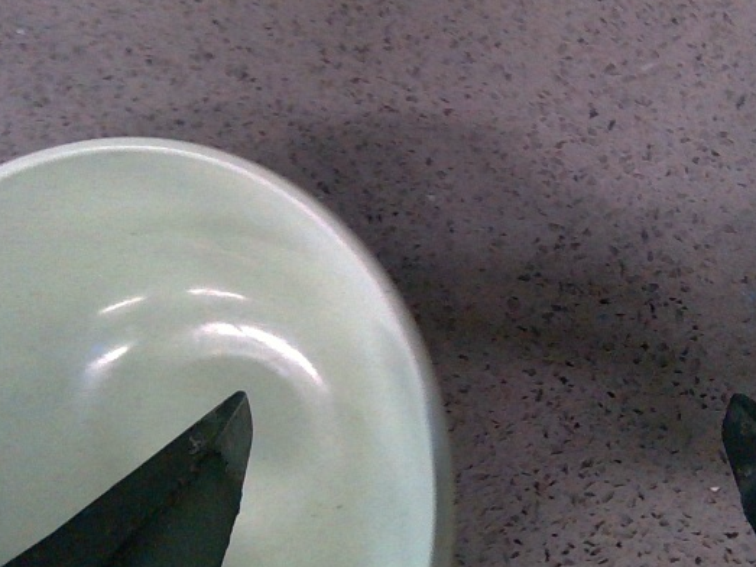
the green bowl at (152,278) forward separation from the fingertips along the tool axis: 0.04 m.
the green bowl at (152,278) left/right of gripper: Left.
